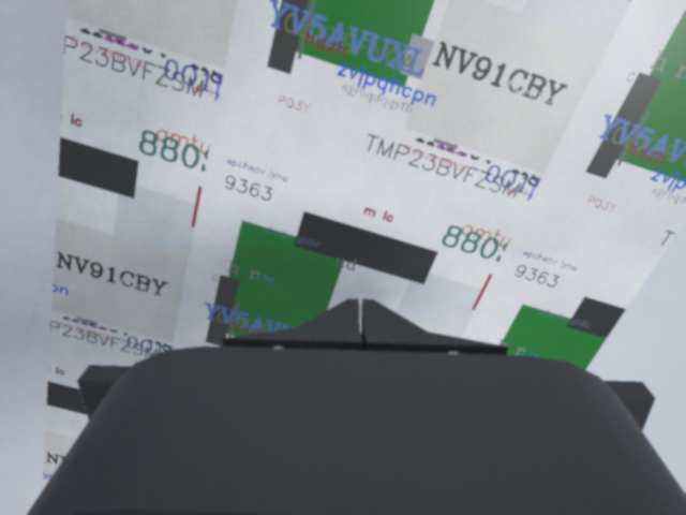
Find the distance between the spot at pixel (295, 141) and the camera. Give it in cm. Roughly is fine. Spell it out.
Answer:
Sixteen centimetres
I'm wondering how far the spot at pixel (242, 34) is from the spot at pixel (615, 221). Give it in cm. Roughly is fine. Spell it out.
Answer:
Fourteen centimetres
How far off is the spot at pixel (211, 130) from whoever took this picture? Give it in cm. Roughly is fine. Spell it out.
Answer:
Sixteen centimetres
Find the distance between the spot at pixel (545, 151) and the camera. Give it in cm. Roughly is fine. Spell it out.
Answer:
Sixteen centimetres
Estimate, in the real 3D scene, the distance from the spot at pixel (211, 130) to the spot at pixel (547, 271). Give it in cm. Roughly is fine. Spell it out.
Answer:
Thirteen centimetres
The spot at pixel (547, 271) or the spot at pixel (242, 34), farther from camera?
Answer:
The spot at pixel (547, 271)
Can you estimate how far the spot at pixel (643, 65) is from the spot at pixel (545, 151)? Give it in cm. Roughly is fine. Spell it out.
Answer:
Four centimetres
Depth to the spot at pixel (615, 221), please. Give it in cm. Roughly is fine. Spell it out.
Answer:
Seventeen centimetres
